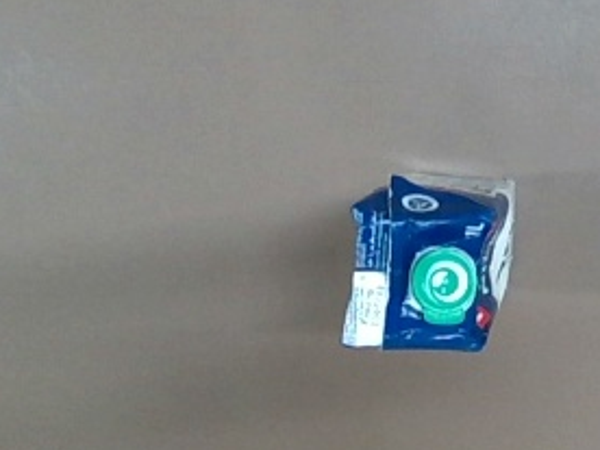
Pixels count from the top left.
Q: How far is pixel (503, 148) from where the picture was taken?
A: 22.2 inches
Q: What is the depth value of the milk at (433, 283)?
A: 15.7 inches
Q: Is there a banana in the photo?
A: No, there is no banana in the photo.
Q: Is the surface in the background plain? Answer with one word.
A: Yes
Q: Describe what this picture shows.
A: A carton, mostly dark blue with a green cap, is seen from above on a plain grey-brown surface.
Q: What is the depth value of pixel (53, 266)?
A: 25.9 inches
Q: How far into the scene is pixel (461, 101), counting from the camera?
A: 22.3 inches
